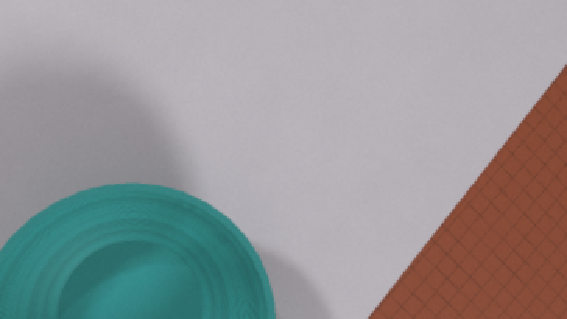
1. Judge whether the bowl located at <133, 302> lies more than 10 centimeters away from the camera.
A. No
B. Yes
B. Yes
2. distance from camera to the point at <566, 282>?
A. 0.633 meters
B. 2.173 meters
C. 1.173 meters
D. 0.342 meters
D. 0.342 meters
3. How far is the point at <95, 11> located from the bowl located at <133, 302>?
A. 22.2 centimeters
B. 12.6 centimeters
B. 12.6 centimeters
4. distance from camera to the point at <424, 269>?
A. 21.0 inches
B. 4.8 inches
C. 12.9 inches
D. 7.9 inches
C. 12.9 inches
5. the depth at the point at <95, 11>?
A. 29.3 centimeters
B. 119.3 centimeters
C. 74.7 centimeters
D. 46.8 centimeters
A. 29.3 centimeters
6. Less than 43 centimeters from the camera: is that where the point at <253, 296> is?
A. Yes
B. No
A. Yes
